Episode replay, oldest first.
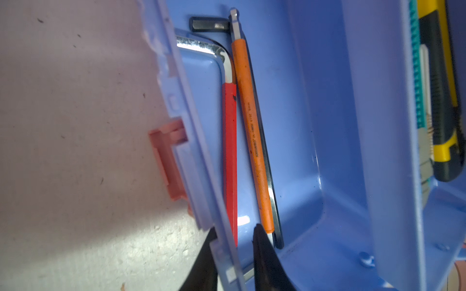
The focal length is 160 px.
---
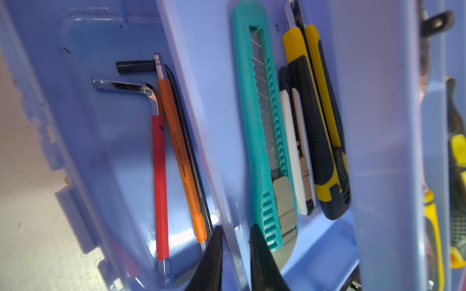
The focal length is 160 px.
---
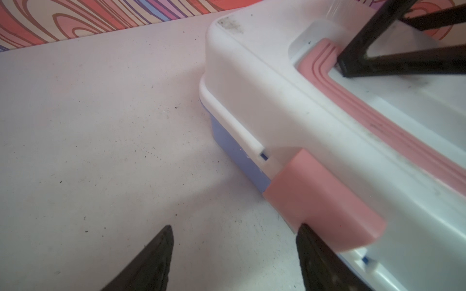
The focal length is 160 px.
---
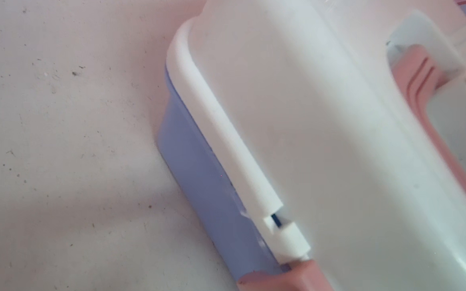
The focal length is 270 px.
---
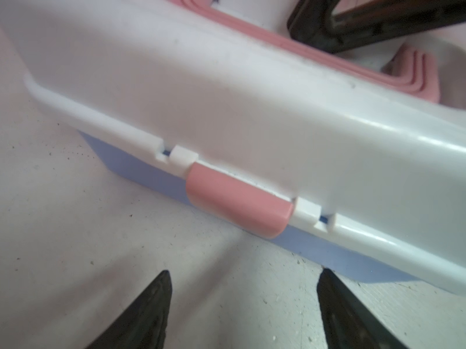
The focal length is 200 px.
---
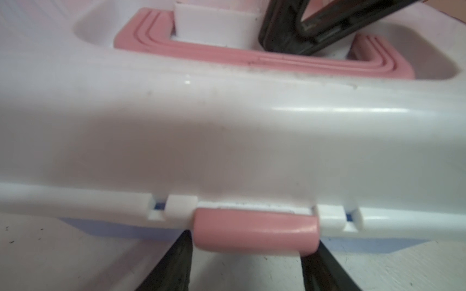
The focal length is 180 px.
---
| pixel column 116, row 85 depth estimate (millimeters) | 52 |
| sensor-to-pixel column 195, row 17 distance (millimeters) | 94 |
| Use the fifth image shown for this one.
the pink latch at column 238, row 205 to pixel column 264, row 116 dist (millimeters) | 36 |
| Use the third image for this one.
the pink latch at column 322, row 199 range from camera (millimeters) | 79 |
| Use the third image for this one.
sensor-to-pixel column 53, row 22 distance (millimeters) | 297 |
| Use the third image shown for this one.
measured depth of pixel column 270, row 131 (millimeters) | 105 |
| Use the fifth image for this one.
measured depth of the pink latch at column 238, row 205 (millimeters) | 82 |
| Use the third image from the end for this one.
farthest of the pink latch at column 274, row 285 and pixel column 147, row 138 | pixel column 147, row 138 |
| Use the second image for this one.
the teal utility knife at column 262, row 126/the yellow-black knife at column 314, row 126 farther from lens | yellow-black knife |
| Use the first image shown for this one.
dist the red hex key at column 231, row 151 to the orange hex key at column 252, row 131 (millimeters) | 24 |
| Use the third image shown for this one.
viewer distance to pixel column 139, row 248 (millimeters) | 155 |
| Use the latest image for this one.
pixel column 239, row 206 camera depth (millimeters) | 69 |
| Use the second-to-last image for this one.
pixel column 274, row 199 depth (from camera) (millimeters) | 81 |
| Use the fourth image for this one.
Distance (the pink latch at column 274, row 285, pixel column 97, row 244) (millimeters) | 101 |
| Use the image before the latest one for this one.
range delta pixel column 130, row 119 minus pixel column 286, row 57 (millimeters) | 25 |
